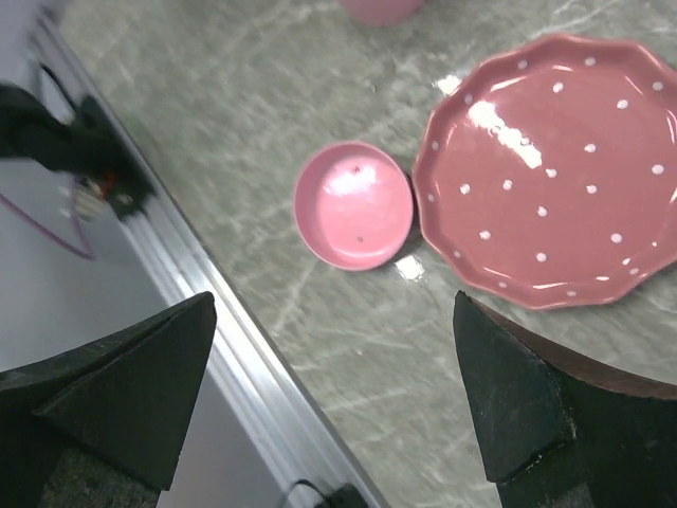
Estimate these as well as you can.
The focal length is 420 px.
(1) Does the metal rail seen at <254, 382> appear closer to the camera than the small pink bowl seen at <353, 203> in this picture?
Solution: no
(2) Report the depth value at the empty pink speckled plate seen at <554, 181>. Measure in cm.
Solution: 31 cm
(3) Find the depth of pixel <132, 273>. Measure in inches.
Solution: 21 in
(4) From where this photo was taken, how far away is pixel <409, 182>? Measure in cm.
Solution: 35 cm
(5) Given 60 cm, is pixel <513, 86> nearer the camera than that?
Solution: yes
